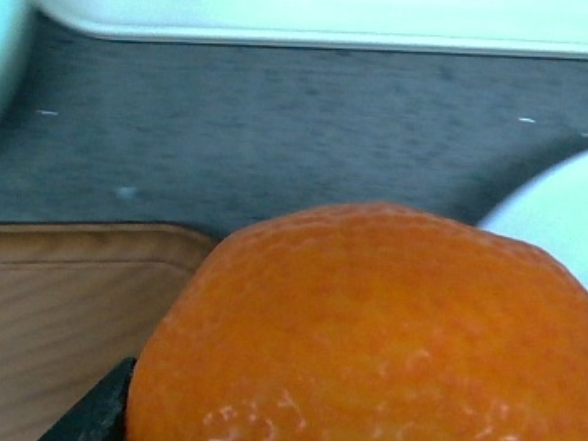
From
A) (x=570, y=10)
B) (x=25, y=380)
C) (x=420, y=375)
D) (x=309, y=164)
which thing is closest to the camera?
(x=420, y=375)

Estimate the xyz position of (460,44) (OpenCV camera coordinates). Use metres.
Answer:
(0.058, -0.061, 0.234)

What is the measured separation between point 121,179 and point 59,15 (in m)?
0.056

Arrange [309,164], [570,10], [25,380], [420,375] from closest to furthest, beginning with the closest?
[420,375] → [25,380] → [309,164] → [570,10]

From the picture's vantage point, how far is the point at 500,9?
0.245 meters

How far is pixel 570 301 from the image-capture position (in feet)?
0.262

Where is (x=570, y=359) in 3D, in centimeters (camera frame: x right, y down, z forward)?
(3.1, 1.6, 7.3)

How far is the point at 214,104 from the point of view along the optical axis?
0.226 meters

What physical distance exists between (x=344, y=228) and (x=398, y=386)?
23 mm

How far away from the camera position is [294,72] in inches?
9.14

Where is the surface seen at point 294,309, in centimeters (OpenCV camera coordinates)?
(0.0, 1.0, 7.5)

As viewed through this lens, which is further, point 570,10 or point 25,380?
point 570,10

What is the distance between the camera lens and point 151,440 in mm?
77

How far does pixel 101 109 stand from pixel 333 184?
0.261 ft

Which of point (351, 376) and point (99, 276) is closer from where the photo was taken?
point (351, 376)

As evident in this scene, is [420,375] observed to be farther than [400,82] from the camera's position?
No

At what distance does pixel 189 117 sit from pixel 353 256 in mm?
155

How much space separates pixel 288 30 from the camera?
227 mm

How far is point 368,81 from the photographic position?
23.6 centimetres

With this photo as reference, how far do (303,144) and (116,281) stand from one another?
76 millimetres

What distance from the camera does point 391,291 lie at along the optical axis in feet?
0.243

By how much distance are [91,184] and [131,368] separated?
0.131 m

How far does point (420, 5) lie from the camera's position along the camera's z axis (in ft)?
0.789
